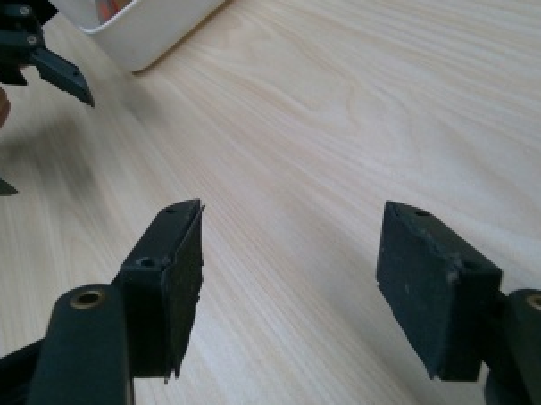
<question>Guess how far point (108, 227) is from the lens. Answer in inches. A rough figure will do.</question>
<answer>9 inches.</answer>
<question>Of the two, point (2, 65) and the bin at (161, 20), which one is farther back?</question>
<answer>The bin at (161, 20), by depth.</answer>
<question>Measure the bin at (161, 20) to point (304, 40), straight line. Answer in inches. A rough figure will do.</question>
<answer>My estimate is 5 inches.</answer>
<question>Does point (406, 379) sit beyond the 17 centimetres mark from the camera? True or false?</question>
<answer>false</answer>
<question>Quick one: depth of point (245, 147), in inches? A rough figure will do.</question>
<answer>Estimated at 9 inches.</answer>
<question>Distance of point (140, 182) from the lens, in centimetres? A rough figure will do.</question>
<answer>Its depth is about 25 centimetres.</answer>
